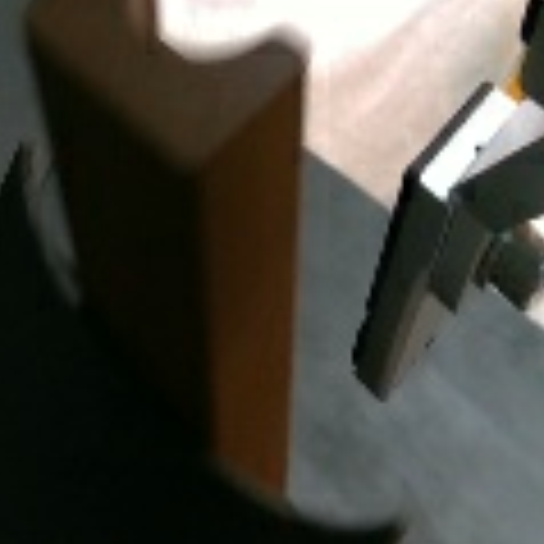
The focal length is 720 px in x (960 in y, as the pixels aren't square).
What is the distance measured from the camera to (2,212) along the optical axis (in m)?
0.18

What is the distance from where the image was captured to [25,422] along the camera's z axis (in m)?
0.17

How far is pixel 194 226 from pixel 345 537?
55mm

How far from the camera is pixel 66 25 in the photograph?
0.12m

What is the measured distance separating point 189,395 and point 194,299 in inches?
1.01

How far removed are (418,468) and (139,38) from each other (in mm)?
314

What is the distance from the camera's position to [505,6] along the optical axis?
1.968 feet

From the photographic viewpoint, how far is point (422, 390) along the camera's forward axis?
0.43 m

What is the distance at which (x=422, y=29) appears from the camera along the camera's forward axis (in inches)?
24.31

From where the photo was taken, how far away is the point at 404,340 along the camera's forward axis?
0.12 m

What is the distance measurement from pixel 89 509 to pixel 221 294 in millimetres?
58

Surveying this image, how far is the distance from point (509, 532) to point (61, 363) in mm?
288

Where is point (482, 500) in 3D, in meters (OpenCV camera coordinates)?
(0.110, 0.091, 0.393)

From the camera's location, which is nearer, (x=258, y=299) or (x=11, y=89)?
(x=258, y=299)

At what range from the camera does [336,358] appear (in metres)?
0.43

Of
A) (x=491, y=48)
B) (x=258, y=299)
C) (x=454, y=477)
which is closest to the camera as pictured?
(x=258, y=299)

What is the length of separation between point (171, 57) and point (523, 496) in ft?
1.10

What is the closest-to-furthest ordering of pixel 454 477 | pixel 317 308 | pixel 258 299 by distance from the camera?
pixel 258 299 → pixel 454 477 → pixel 317 308

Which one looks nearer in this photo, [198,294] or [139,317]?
[198,294]

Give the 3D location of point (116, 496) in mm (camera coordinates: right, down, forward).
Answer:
(-35, 38, 156)

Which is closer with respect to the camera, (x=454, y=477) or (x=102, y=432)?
(x=102, y=432)

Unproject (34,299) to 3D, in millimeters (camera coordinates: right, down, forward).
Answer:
(-59, 5, 173)

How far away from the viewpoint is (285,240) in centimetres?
13.9
